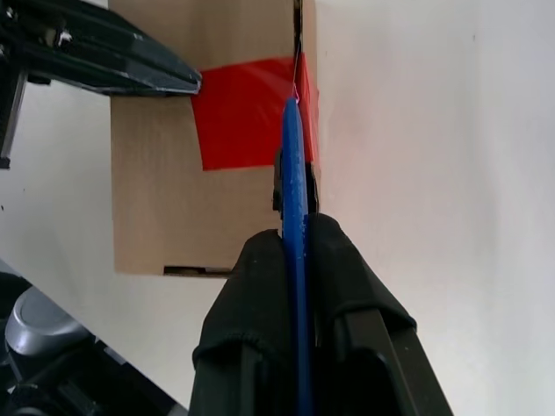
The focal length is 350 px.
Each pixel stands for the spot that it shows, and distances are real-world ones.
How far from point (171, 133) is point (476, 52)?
0.535 feet

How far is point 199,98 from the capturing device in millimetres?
135

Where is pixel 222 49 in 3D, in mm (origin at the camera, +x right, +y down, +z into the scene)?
(-21, -61, 133)

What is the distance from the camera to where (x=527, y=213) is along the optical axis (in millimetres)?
181

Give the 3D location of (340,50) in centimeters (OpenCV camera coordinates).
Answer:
(3.6, -9.0, 19.7)

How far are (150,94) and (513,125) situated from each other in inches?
7.01

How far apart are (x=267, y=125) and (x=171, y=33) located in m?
0.055

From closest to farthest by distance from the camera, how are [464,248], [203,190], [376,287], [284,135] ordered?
[376,287] → [284,135] → [203,190] → [464,248]

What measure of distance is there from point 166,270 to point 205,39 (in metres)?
0.093

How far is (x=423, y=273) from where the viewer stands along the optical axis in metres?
0.193

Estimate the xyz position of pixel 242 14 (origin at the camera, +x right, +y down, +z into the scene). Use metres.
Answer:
(-0.013, -0.073, 0.130)

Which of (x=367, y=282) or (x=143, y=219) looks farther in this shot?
(x=143, y=219)

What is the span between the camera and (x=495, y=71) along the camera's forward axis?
182mm

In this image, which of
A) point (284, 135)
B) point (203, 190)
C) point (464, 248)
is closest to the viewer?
point (284, 135)

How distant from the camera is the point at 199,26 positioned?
13.4 cm

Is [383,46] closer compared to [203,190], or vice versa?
[203,190]

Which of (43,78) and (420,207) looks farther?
(420,207)

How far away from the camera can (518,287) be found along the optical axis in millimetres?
182

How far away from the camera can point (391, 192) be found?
196mm

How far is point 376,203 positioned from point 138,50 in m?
0.140

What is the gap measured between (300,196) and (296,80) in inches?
2.30

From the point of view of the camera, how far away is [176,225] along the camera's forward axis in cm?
13.8

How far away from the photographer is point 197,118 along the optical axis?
0.136m
